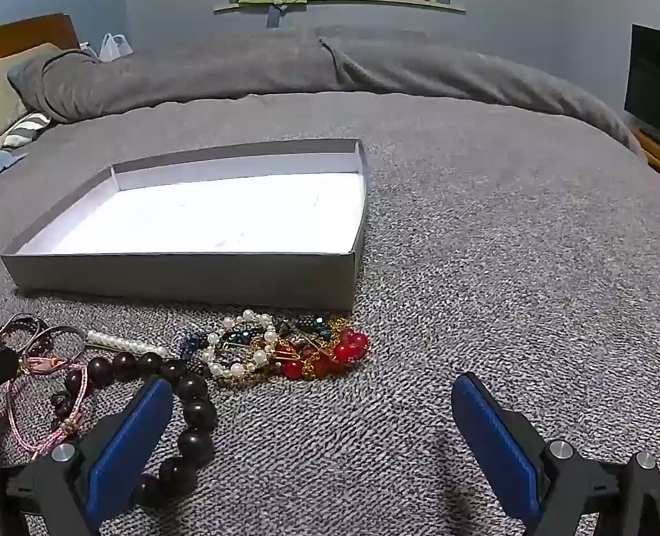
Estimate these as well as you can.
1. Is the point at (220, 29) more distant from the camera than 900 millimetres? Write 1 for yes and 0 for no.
1
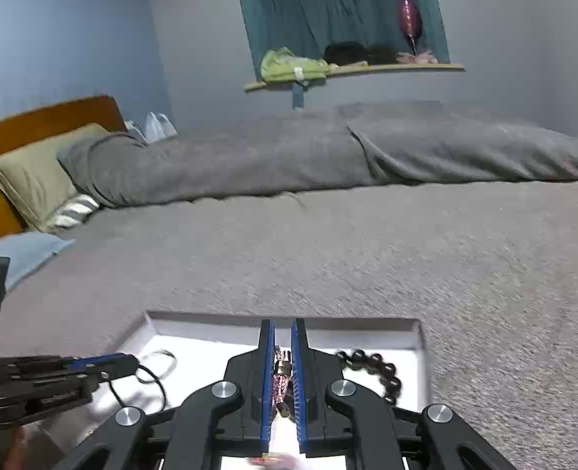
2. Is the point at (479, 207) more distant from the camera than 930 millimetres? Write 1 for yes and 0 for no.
0
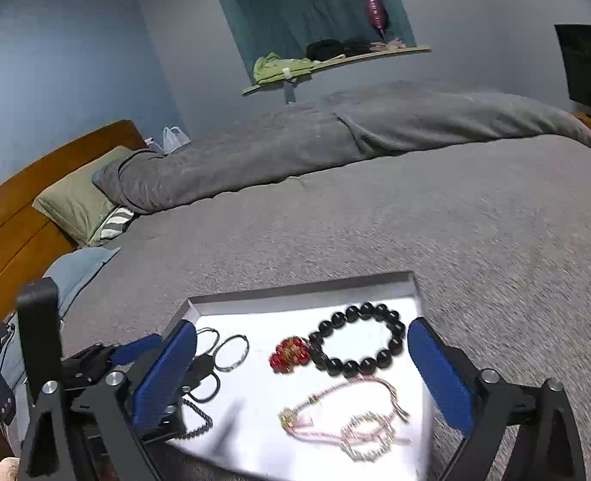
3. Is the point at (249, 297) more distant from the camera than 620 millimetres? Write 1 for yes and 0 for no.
0
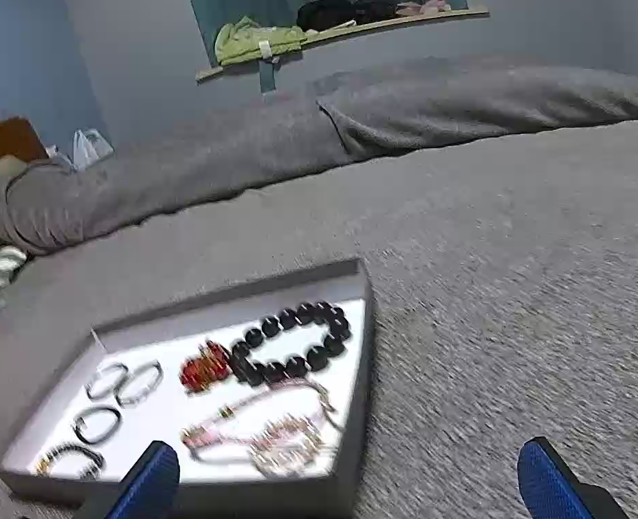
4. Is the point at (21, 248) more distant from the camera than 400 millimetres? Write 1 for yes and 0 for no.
1
